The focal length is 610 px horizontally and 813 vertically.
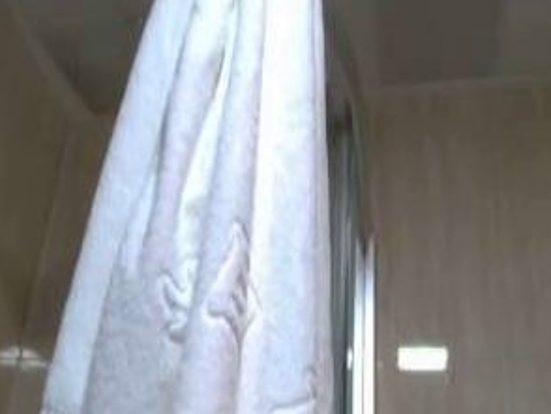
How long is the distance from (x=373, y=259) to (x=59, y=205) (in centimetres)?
88.5

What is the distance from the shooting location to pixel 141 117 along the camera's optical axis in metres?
0.724

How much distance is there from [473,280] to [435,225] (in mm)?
136

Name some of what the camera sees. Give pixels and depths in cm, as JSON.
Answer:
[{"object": "hanging towel", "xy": [218, 250], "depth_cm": 55.3}]

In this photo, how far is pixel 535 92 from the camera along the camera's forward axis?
1.577m

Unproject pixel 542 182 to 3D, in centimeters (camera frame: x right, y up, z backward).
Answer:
(63.4, 4.2, -146.4)

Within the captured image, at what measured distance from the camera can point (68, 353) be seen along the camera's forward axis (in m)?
0.603

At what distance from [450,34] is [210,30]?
0.955m

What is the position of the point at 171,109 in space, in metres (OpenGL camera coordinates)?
(-0.111, 0.078, -0.660)

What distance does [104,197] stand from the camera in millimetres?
675

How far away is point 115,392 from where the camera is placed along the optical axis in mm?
550

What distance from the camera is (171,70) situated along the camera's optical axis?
741 millimetres

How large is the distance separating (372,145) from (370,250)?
284 millimetres

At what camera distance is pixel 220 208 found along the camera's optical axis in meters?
0.576

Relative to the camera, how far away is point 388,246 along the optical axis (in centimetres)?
146.4

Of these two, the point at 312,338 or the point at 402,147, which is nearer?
the point at 312,338

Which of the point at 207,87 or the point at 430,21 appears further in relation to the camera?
the point at 430,21

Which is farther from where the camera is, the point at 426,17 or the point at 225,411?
the point at 426,17
